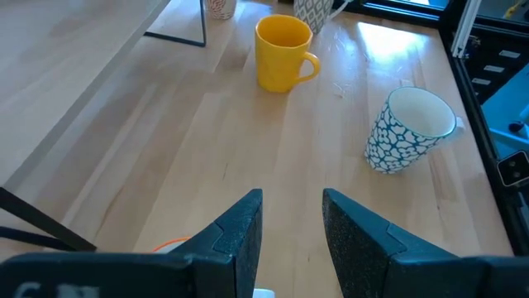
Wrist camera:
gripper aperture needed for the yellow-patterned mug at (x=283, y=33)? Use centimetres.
8.7 centimeters
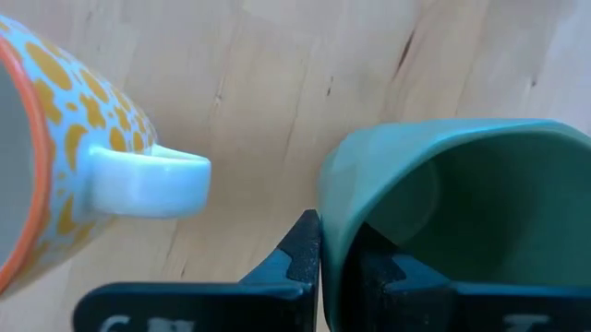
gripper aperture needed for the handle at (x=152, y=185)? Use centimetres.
1.7 centimeters
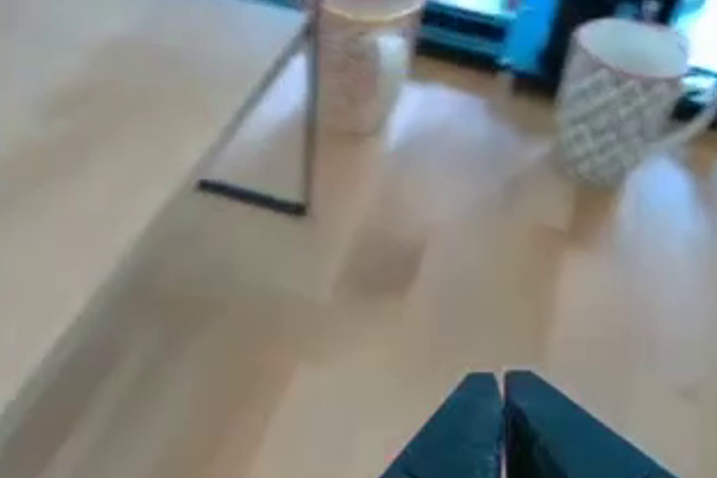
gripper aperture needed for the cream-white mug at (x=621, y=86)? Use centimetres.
10.7 centimeters
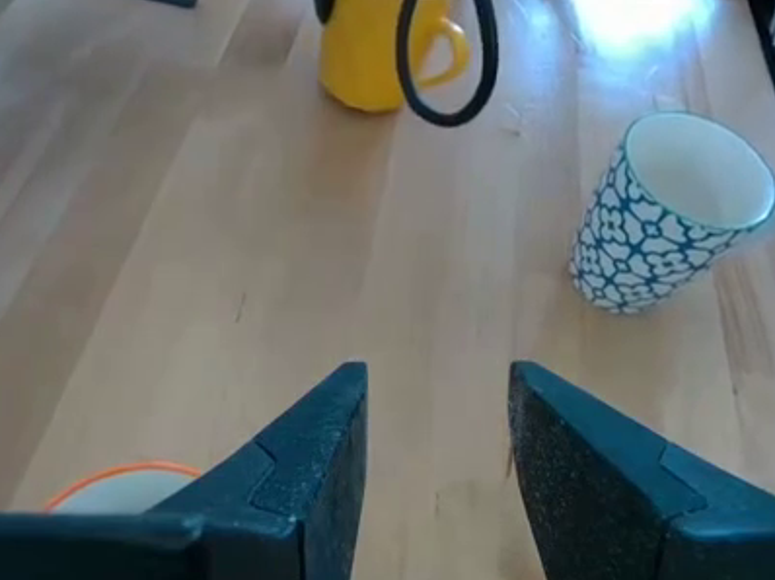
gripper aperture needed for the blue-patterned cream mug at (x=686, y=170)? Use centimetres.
8.3 centimeters
